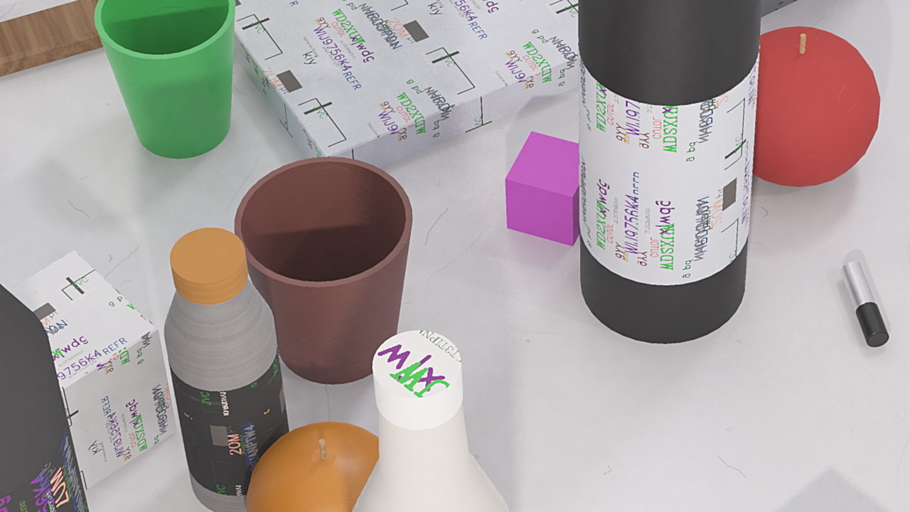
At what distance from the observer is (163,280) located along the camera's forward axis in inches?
49.28

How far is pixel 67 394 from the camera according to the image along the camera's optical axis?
3.683 ft

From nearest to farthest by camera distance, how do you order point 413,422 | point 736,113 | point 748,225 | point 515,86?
1. point 413,422
2. point 736,113
3. point 748,225
4. point 515,86

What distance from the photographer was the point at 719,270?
118.8 centimetres

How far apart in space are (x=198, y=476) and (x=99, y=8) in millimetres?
251

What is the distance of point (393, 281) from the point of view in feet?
3.819

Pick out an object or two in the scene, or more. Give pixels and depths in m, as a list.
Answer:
- block [544,189]: 1.235 m
- bottle [222,367]: 1.084 m

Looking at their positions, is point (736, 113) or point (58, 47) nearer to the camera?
point (736, 113)

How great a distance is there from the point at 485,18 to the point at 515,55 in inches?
1.21

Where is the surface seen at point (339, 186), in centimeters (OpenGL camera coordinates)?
(-5.2, 3.1, -119.8)

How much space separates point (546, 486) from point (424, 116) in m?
0.216

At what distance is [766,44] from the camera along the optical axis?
4.086 feet

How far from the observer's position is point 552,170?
1243 millimetres

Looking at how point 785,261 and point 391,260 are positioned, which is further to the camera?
point 785,261

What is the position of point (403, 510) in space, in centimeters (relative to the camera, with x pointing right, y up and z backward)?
(-1.8, -8.9, -94.1)

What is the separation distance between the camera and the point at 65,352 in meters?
1.131

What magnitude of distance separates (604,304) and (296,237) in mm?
142

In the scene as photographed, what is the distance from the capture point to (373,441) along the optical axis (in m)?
1.109
